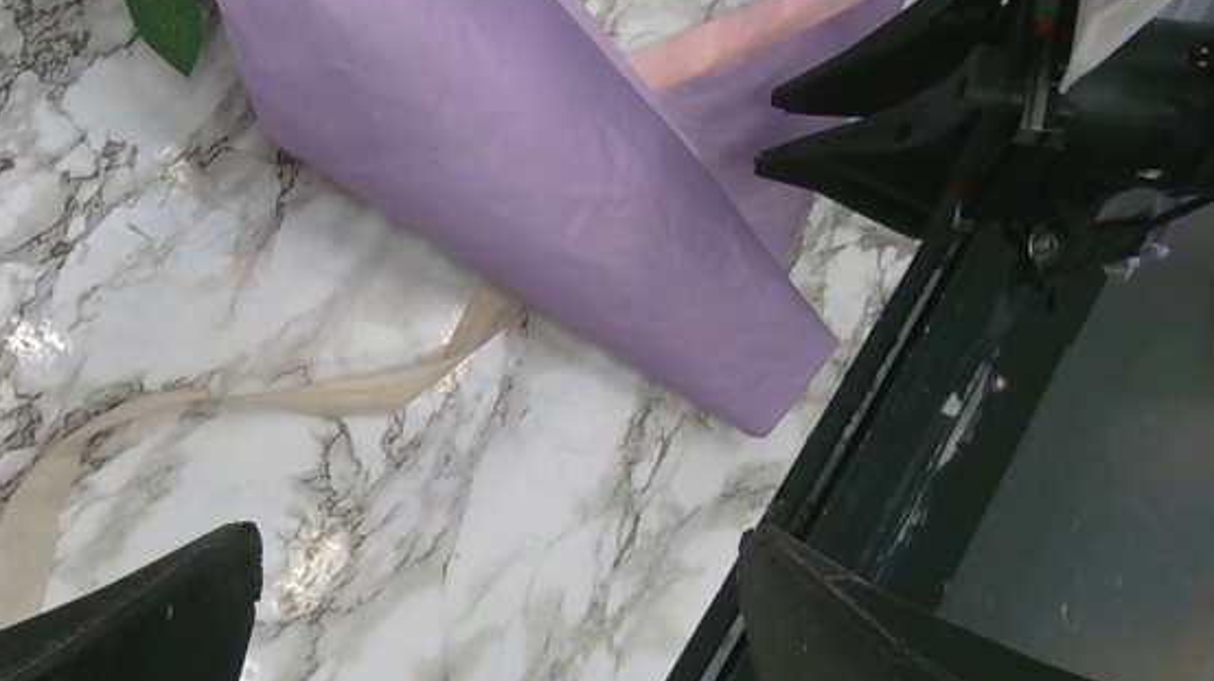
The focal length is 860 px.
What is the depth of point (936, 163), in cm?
32.2
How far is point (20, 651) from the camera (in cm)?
9.1
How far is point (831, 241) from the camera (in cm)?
49.1
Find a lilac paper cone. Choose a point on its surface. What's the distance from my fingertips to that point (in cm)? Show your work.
Where the fingertips would meet: pixel (495, 545), depth ≈ 14.9 cm
Lilac paper cone: pixel (410, 60), depth ≈ 28.2 cm
Ahead = object depth − fingertip depth = 28.2 − 14.9 = 13.3 cm
Right of the fingertips ≈ -3.4 cm
Down from the fingertips ≈ -14.3 cm
Total distance = √(ahead² + right² + down²) = √(13.3² + (-3.4)² + (-14.3)²) = 19.8 cm
